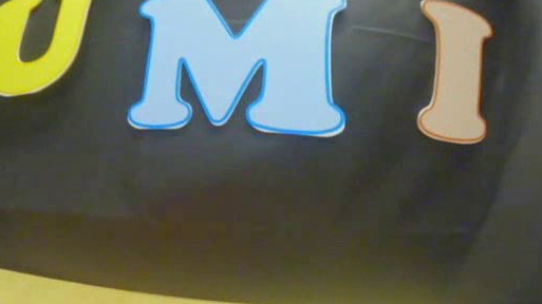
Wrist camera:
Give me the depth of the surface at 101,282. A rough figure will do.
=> About 55 cm from the camera.
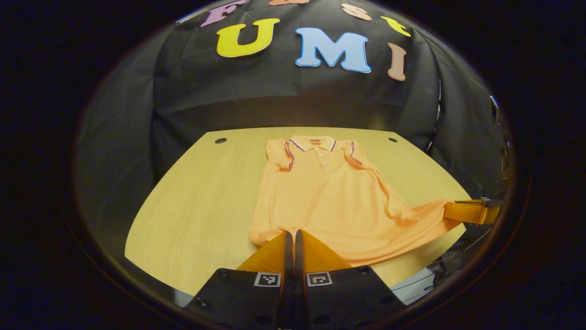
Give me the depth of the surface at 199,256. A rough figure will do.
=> About 19 cm from the camera.
